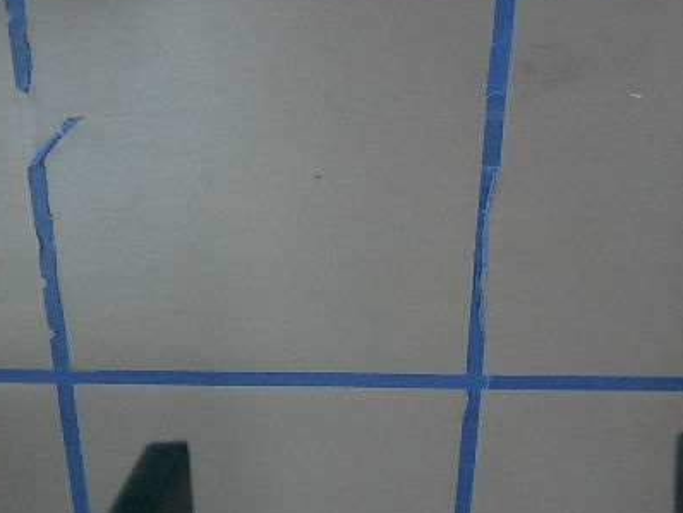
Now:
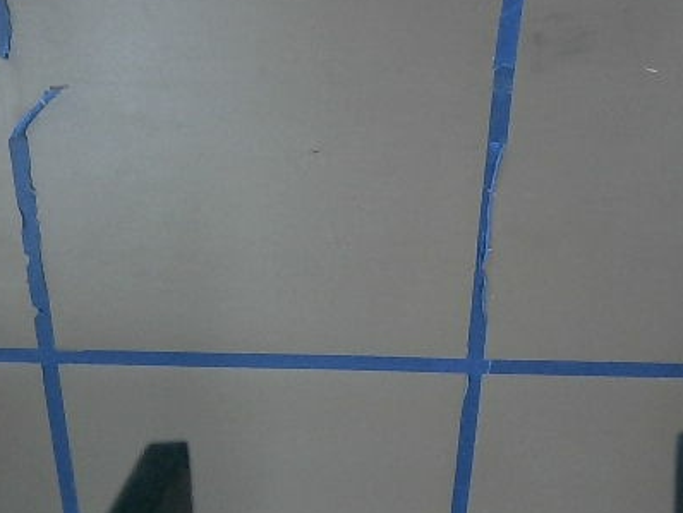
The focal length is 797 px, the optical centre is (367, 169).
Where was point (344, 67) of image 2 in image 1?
[345, 96]
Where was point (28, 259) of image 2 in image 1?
[45, 283]
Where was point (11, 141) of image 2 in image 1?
[29, 170]
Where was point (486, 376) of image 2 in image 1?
[485, 392]
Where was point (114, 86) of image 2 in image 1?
[127, 117]
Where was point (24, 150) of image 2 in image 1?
[42, 178]
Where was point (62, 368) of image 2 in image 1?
[77, 388]
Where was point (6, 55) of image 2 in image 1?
[25, 89]
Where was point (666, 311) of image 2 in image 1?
[657, 326]
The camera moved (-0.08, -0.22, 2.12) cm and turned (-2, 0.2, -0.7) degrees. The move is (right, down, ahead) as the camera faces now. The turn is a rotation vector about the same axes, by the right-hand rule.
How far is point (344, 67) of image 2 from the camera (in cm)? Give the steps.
Same point in image 1: (345, 96)
Lens distortion: small
Corrected for the turn = (345, 96) rotated by (2, -0.2, 0.7) degrees = (343, 68)
Parallax in x = 343 - 344 = -1 px, too small to triangulate
Depth ~ 38.9 cm
